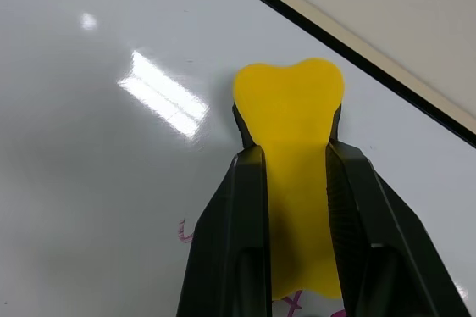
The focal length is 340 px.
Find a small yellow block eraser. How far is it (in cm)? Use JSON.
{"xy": [290, 113], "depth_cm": 10.1}
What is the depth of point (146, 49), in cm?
11.8
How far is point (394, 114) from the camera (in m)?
0.12
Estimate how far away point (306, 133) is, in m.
0.10
